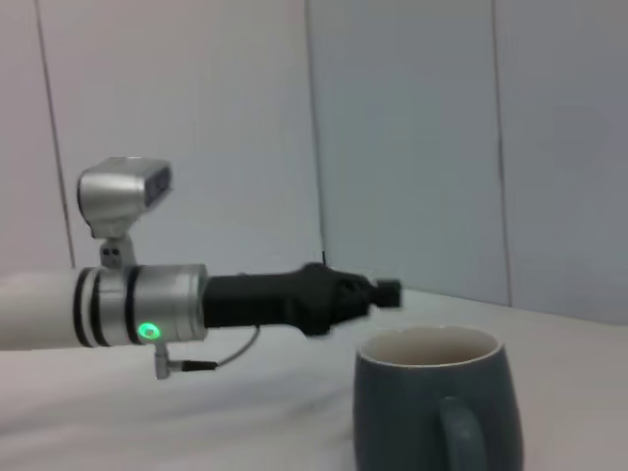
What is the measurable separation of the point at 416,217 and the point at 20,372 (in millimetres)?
544

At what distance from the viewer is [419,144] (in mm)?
831

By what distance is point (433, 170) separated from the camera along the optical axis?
2.683 feet

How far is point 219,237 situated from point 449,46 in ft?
1.521

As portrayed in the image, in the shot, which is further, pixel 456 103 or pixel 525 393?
pixel 456 103

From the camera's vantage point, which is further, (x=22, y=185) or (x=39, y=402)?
(x=22, y=185)

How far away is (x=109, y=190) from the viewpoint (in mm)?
397

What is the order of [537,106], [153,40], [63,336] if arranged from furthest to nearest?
[153,40] → [537,106] → [63,336]

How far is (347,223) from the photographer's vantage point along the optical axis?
100.6 cm

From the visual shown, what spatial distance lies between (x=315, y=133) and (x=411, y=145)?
248 mm

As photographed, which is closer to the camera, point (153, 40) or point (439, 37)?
point (439, 37)

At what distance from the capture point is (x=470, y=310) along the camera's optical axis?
75.5cm

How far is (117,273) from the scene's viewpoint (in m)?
0.421

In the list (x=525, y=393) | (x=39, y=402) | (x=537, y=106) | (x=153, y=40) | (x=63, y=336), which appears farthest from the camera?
(x=153, y=40)

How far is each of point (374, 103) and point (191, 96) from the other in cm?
28.2

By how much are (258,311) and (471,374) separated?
178 mm

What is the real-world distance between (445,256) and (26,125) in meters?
0.597

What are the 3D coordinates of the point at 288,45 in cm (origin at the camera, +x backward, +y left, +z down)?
(-100.6, 5.3, -32.3)

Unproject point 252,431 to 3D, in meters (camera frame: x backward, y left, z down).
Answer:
(-0.456, 0.052, 0.149)

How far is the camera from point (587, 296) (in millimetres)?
657

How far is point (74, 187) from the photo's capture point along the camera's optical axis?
849 millimetres

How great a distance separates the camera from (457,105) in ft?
2.500

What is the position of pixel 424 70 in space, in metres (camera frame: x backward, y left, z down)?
(-0.800, -0.139, -0.224)
